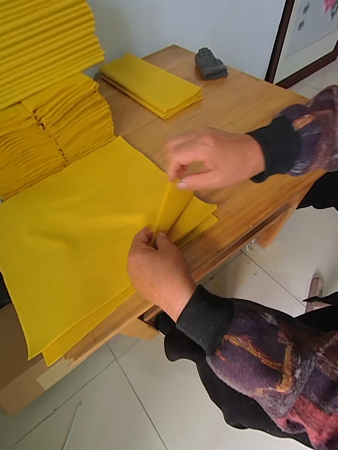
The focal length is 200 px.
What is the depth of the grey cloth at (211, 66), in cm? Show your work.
Edge pixels: (206, 47), (206, 80)
Actual size ≈ 9.1 cm
Size in the image = 80 - 47 = 33 px
Distance = focal length × actual size / size in the image = 200 × 9.1 / 33 = 55.2 cm
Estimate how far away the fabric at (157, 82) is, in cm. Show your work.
Edge pixels: (102, 64), (189, 106)
Actual size ≈ 25.8 cm
Size in the image = √((189 - 102)² + (106 - 64)²) = 97 px
Distance = focal length × actual size / size in the image = 200 × 25.8 / 97 = 53.2 cm
